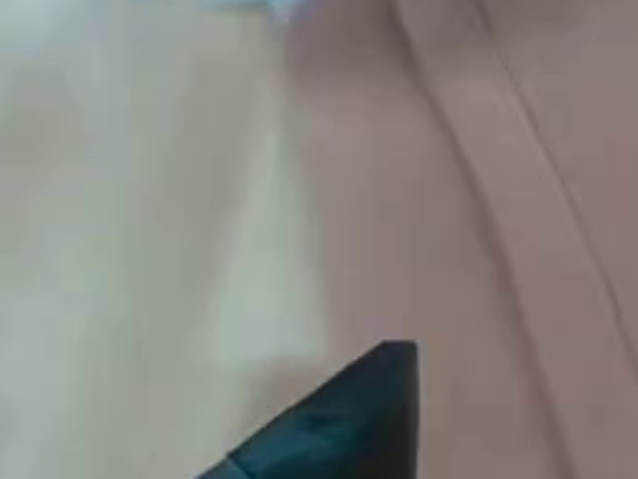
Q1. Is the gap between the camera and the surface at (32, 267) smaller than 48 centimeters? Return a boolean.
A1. True

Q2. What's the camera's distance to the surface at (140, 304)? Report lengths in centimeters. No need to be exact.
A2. 19 centimeters.

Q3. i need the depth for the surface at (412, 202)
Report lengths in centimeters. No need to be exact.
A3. 18 centimeters.

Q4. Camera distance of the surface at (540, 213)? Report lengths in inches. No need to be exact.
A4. 7 inches.

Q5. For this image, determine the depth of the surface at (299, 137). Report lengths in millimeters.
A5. 197 millimeters.

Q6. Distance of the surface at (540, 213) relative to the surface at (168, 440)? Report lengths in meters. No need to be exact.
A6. 0.08 meters.

